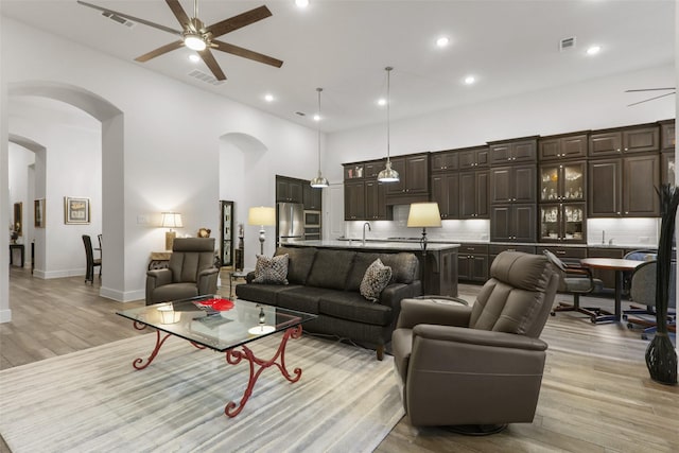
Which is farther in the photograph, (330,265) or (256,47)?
(256,47)

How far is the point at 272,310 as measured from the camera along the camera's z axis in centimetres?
301

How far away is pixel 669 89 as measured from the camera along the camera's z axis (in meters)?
5.05

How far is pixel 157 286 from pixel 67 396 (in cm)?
188

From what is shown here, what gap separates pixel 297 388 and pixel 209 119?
5.58m

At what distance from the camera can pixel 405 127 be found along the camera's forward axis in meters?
8.20

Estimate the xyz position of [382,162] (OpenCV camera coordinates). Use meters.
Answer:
(1.04, -1.53, 8.15)

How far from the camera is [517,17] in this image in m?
4.15

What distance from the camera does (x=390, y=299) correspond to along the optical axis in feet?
10.3

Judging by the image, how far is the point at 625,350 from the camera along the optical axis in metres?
3.31

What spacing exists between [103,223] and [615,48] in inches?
331

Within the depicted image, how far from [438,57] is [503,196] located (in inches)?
115

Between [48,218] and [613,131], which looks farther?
[48,218]

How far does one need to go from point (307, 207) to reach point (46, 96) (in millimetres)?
5401

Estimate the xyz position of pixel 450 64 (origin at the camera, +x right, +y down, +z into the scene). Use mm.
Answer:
(1758, -2574, 5363)

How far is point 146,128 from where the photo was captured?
18.2 feet

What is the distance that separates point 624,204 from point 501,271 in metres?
4.83

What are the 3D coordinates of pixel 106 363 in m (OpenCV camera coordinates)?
(-2.02, 1.19, 2.94)

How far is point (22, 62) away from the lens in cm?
426

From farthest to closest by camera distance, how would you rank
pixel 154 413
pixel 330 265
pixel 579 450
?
pixel 330 265
pixel 154 413
pixel 579 450

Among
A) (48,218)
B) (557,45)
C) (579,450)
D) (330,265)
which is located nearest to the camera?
(579,450)

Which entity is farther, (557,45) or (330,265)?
(557,45)

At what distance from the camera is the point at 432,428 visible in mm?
2051
